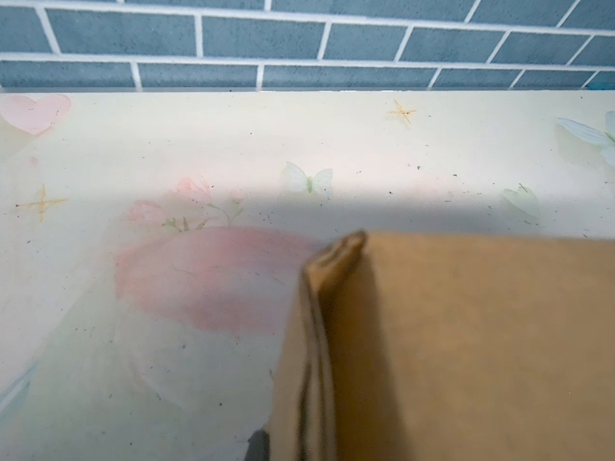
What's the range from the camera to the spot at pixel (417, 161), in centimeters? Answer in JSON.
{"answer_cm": 32.1}
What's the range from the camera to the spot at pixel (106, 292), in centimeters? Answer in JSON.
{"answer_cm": 18.7}
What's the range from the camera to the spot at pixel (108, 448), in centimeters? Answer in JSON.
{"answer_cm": 14.5}
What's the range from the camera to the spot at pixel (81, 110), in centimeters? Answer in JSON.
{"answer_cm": 26.5}
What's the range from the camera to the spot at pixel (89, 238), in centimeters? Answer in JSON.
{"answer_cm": 20.4}
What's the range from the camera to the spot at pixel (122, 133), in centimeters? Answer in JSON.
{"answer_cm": 26.1}
